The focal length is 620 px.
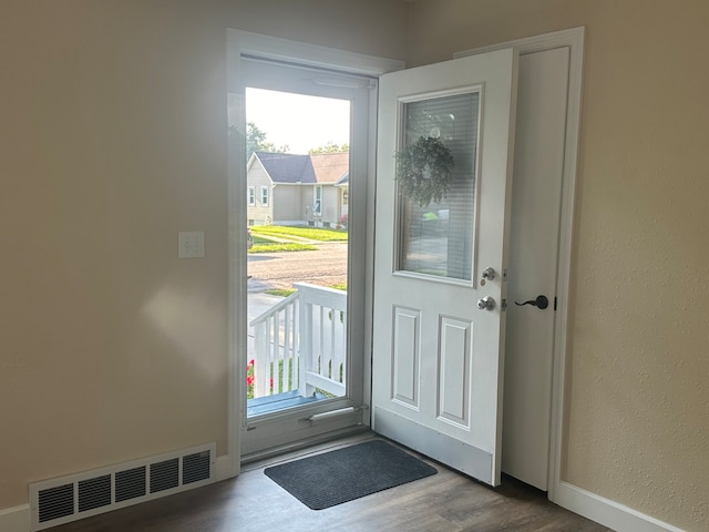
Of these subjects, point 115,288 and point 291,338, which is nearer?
point 115,288

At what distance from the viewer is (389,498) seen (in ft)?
9.41

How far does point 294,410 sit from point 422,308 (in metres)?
0.92

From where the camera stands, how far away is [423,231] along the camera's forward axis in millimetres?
3285

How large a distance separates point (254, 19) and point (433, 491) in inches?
93.3

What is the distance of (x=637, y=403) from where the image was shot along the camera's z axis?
2.53m

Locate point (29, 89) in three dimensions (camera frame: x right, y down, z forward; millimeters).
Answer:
(-1232, -670, 2363)

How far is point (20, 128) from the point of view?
92.9 inches

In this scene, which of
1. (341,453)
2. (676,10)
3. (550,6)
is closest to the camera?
(676,10)

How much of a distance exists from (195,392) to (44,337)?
72 cm

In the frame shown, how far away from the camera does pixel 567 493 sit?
2793 mm

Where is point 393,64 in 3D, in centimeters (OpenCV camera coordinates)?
(22, -111, 345)

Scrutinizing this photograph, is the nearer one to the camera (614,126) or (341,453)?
(614,126)

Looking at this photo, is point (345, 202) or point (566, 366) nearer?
point (566, 366)

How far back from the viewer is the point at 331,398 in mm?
3643

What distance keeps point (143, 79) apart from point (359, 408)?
216cm

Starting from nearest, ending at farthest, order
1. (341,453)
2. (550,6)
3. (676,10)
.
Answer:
(676,10)
(550,6)
(341,453)

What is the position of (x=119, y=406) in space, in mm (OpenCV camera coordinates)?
(-1015, 604, 2688)

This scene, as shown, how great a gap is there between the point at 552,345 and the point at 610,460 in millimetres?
533

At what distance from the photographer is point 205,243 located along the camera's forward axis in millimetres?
2859

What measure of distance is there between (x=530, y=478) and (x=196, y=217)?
6.48 feet

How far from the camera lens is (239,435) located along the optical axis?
3.10 meters

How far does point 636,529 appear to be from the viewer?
2545 mm
